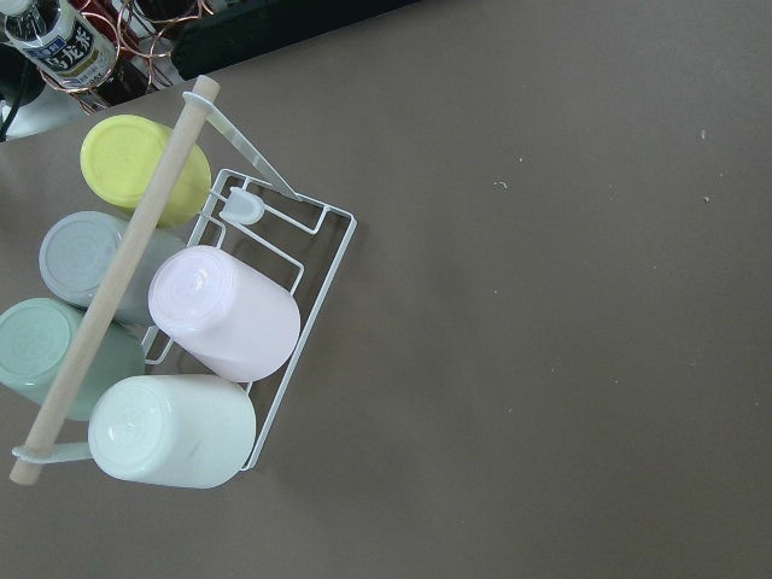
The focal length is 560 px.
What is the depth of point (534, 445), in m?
0.43
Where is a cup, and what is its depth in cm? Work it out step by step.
Position in the image: (173, 431)
Edge pixels: (88, 431), (255, 431)
Apparent size = 255 - 88 = 167 px
Physical size ≈ 10.0 cm
Distance = focal length * physical size / apparent size = 560 * 10.0 / 167 = 33.5 cm
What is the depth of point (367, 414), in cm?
45.6
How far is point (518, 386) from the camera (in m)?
0.44
